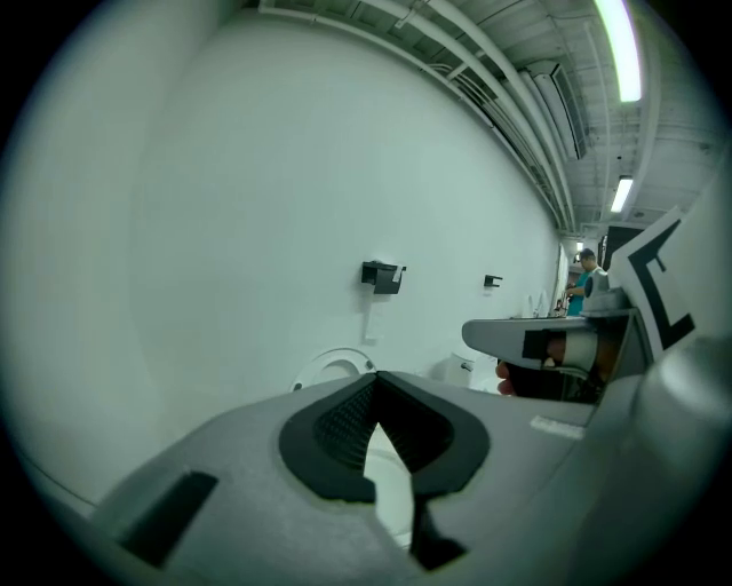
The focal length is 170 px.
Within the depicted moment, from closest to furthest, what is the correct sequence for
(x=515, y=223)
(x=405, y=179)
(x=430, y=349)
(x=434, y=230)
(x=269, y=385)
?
(x=269, y=385) → (x=405, y=179) → (x=434, y=230) → (x=430, y=349) → (x=515, y=223)

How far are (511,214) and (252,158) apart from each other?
2.12 meters

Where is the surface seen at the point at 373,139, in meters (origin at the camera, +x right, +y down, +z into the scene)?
(0.022, -0.745, 0.682)

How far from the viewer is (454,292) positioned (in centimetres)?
111.6

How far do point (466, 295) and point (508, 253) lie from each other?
81.8 centimetres

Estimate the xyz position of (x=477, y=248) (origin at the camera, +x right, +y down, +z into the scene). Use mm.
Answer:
(819, -323, 1163)

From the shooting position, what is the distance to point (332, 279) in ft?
2.42

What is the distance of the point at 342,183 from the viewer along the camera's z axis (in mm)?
673

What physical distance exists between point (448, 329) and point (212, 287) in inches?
53.56

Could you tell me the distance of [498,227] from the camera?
1.27m

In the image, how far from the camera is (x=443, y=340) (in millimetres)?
1156

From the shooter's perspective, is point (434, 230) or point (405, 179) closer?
point (405, 179)

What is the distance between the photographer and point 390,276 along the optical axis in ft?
2.44

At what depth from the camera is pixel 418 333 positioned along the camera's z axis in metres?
1.03

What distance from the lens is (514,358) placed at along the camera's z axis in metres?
0.10

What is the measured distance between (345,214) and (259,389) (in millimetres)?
893

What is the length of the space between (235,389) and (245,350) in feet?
0.72

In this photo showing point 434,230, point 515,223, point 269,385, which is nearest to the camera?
point 269,385

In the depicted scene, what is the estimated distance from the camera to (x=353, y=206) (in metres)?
0.72

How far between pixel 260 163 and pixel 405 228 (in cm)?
71.8

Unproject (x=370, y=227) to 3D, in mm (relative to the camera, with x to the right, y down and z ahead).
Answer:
(5, -297, 768)

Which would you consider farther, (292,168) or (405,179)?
(405,179)

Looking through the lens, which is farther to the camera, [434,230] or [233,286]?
[434,230]
